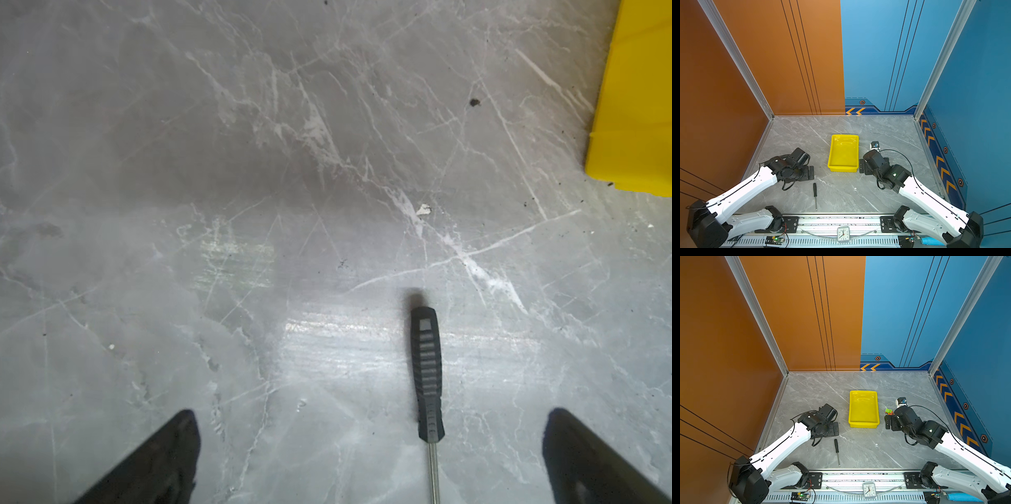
**What is the distance between the camera and the screwdriver @ (428, 373)?**
About 18.8 centimeters

**At what distance from the camera does the spot at pixel (215, 143) appear?**
About 18.3 centimeters

**How much distance separates the camera from the spot at pixel (370, 236)?**
About 19.1 centimeters

